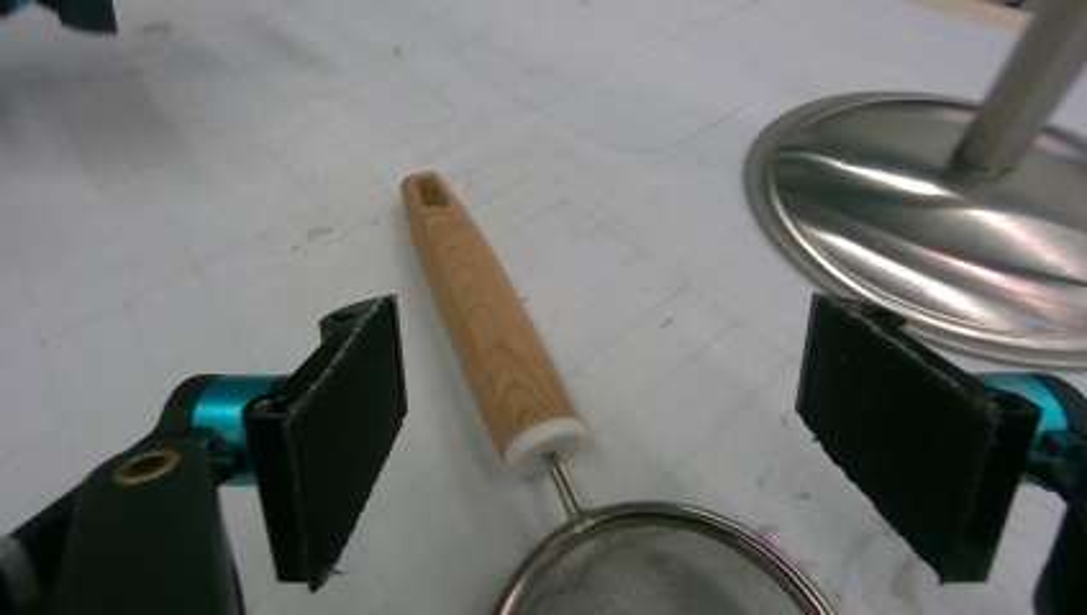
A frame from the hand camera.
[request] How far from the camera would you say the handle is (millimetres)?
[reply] 145
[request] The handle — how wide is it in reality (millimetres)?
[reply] 21
